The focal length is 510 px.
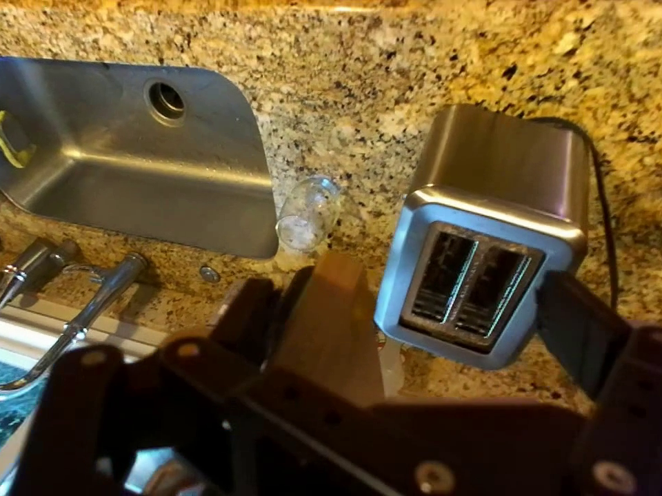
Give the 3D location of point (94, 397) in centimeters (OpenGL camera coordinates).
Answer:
(-4.4, -2.8, -9.2)

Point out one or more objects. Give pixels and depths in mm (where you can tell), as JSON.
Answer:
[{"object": "sink", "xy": [156, 207], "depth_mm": 1182}, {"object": "glass", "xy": [309, 213]}, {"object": "toaster", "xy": [500, 166], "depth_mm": 561}]

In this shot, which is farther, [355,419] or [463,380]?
[463,380]

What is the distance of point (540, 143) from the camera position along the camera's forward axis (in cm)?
59.6

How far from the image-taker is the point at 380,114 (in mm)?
703

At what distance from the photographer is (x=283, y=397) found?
8.9 cm

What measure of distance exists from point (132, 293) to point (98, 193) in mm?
276

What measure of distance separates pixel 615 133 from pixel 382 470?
65.9 centimetres

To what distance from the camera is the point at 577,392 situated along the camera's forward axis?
0.92 m

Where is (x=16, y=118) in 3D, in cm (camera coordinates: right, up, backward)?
(-75.0, 31.0, -117.7)

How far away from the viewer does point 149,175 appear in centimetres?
127.5

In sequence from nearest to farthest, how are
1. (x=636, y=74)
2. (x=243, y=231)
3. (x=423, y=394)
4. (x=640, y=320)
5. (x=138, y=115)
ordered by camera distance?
(x=636, y=74)
(x=640, y=320)
(x=423, y=394)
(x=243, y=231)
(x=138, y=115)

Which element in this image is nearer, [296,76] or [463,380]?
[296,76]

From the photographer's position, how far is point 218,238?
106.5 centimetres

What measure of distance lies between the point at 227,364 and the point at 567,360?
9.6 cm

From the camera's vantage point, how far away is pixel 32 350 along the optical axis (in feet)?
3.67

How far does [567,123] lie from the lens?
62.3 cm

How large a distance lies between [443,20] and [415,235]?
0.26 meters
